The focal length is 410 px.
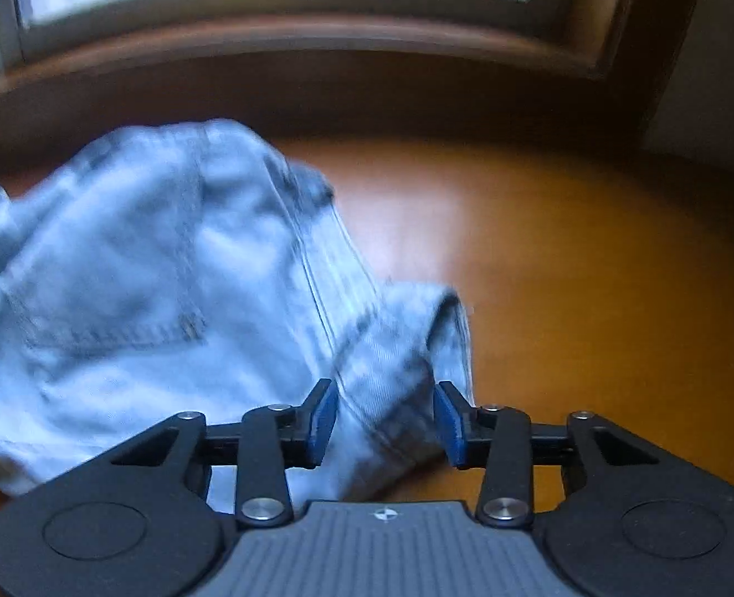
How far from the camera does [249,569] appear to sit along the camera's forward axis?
48 millimetres

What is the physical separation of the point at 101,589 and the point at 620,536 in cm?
7.7

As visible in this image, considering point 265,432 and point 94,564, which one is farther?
point 265,432

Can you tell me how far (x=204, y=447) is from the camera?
3.39 inches

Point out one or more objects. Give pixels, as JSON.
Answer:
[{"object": "jeans", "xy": [142, 286]}, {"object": "dark wooden sill", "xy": [309, 36]}]

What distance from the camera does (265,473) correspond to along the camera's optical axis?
0.240 ft

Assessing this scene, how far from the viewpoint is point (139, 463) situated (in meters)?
0.078

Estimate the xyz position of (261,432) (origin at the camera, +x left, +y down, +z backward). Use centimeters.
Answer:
(2.5, 3.1, -8.9)

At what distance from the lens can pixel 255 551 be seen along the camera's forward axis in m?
0.052

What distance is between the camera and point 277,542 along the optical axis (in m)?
0.054

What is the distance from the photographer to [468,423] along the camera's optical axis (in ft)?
0.333

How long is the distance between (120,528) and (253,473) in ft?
0.096

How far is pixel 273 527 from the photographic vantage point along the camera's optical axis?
59mm

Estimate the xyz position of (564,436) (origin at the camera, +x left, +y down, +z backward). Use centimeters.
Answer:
(-4.7, 3.3, -8.7)

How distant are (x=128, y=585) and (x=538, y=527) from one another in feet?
0.209

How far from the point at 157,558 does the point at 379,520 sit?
0.119ft

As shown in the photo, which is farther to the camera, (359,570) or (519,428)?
(519,428)
